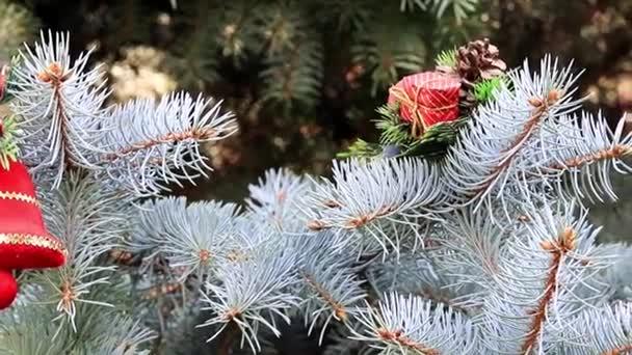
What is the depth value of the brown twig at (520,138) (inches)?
21.7 inches.
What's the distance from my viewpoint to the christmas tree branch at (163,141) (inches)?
It's about 23.2 inches away.
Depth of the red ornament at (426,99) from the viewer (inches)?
The depth is 23.5 inches.
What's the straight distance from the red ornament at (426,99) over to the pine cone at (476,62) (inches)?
It comes to 1.2 inches.
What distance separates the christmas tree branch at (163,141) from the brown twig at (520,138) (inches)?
It's about 6.3 inches.
